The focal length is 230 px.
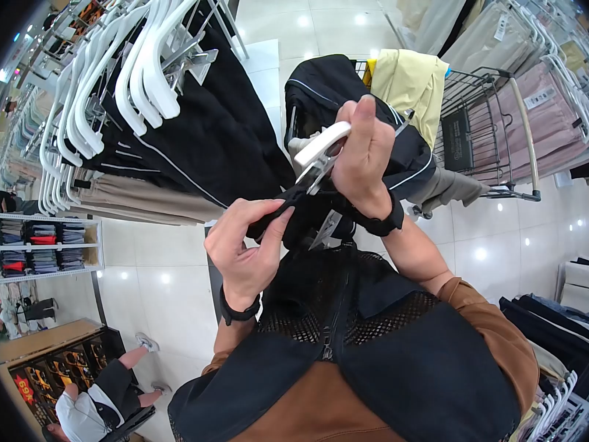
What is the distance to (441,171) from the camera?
0.539m

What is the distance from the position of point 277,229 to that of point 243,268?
5.1 cm

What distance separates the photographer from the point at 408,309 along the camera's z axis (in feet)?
0.750

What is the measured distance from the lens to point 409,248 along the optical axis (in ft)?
0.914

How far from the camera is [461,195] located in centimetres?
57.2

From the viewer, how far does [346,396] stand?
144 millimetres

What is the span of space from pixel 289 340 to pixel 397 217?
0.626ft

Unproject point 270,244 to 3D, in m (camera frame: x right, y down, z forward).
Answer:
(-0.024, 0.023, 0.223)

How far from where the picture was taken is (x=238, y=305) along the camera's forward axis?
0.843 ft

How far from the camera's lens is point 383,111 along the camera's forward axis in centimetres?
69.1

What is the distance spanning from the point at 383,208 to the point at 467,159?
718 mm

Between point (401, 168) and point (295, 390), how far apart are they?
0.573 m

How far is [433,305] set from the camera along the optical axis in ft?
0.714

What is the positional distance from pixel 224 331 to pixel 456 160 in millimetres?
935

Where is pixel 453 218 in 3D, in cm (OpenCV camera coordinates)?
(111.6, -2.1, 131.4)

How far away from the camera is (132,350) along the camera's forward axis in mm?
1556

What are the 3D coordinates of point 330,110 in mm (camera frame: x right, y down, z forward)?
(115, -366, 681)
